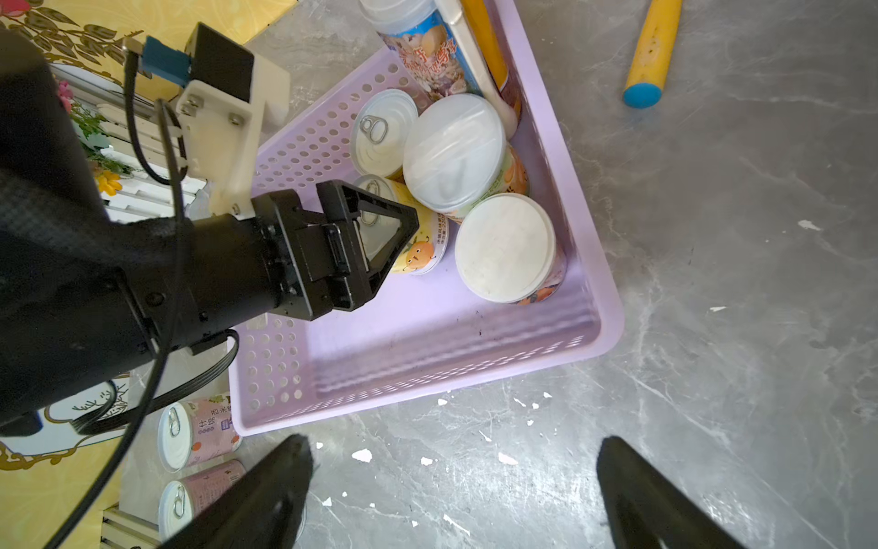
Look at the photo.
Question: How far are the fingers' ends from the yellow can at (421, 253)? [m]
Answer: 0.185 meters.

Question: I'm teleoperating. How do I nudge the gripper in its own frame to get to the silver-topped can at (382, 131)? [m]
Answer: Left: 0.060 meters; up: 0.072 meters; forward: 0.238 meters.

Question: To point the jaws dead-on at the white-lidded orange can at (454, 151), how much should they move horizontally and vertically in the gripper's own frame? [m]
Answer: Right: 0.004 meters; up: 0.065 meters.

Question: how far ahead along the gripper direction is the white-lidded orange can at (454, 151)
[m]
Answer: 0.160 meters.

